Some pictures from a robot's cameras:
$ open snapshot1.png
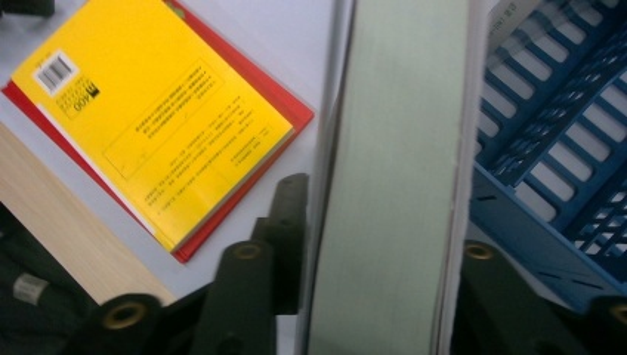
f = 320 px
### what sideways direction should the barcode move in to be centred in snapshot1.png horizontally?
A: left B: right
B

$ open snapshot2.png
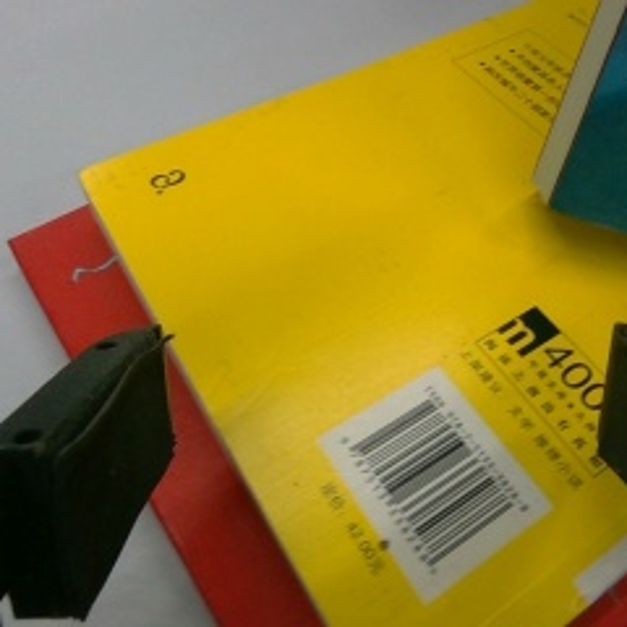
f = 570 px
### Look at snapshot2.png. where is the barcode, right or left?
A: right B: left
A

